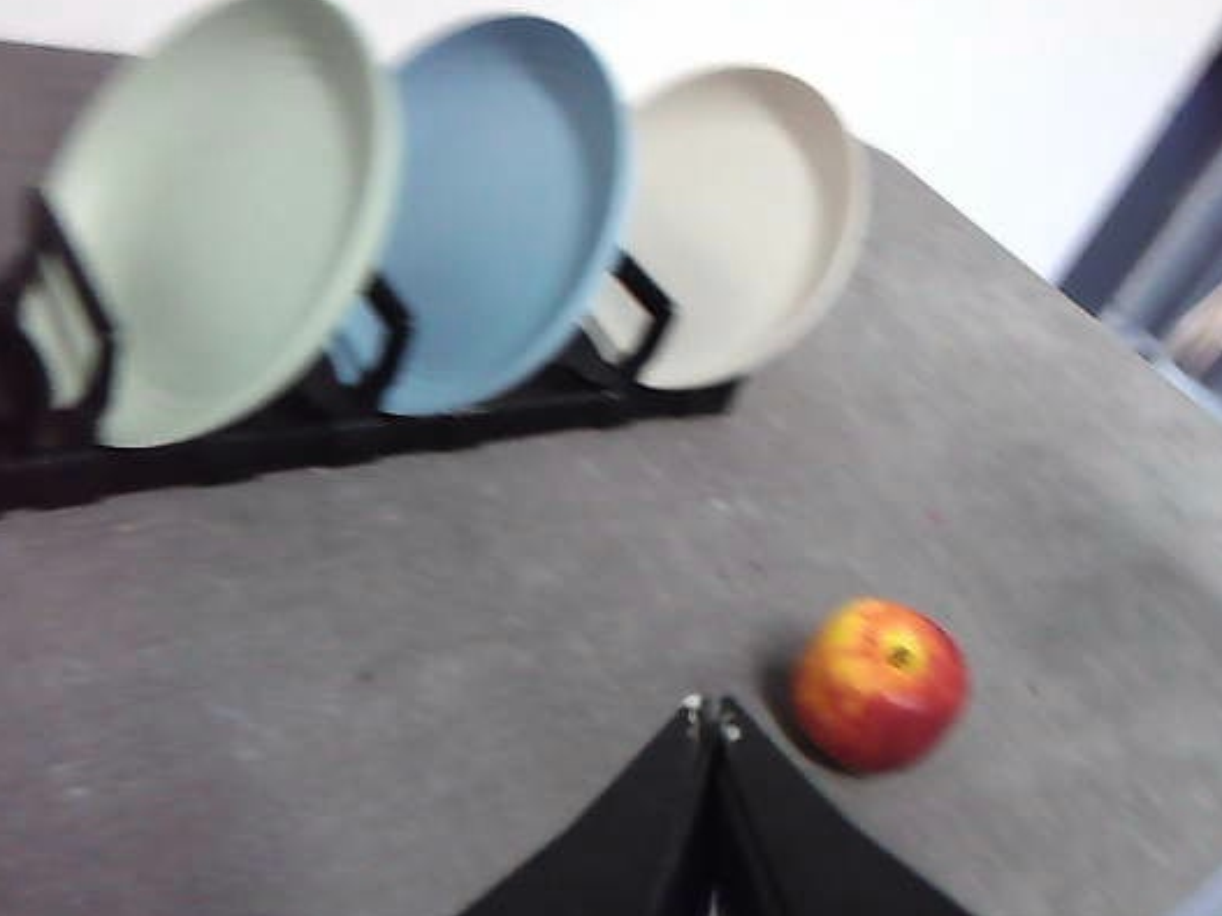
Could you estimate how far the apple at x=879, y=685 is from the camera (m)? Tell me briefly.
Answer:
From the viewpoint of this photo, the apple at x=879, y=685 is 0.445 m away.
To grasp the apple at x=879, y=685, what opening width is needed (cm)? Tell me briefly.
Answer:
The apple at x=879, y=685 is approximately 7.0 cm in width.
